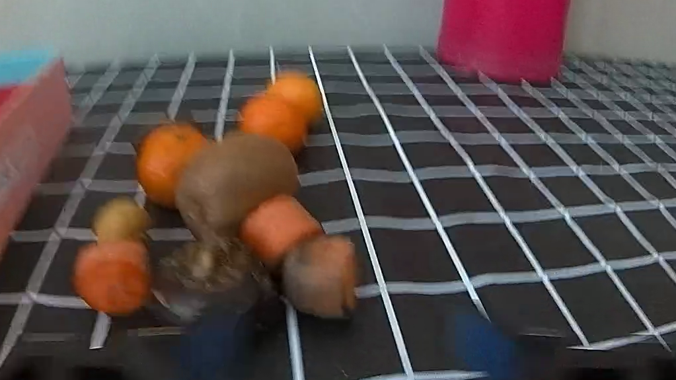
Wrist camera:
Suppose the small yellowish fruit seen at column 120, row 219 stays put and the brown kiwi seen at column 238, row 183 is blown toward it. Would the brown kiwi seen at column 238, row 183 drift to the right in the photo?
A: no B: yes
A
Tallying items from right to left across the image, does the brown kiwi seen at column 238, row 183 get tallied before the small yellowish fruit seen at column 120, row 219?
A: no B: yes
B
